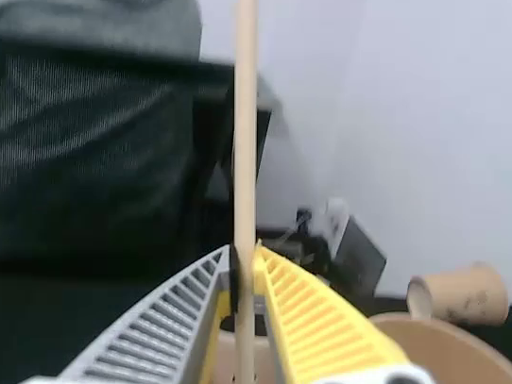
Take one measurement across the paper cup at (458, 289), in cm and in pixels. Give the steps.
Physical size ≈ 5.7 cm
Opposite edges: (458, 271), (458, 322)
Apparent size = 322 − 271 = 51 px
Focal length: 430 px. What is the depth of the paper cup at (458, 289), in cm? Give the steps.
Distance = focal length × physical size ÷ apparent size = 430 × 5.7 ÷ 51 = 48.1 cm
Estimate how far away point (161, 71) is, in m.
0.578
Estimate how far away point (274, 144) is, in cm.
182.2
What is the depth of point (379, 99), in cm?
139.1
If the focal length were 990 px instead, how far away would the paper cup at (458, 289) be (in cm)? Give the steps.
Distance = focal length × physical size ÷ apparent size = 990 × 5.7 ÷ 51 = 110.6 cm
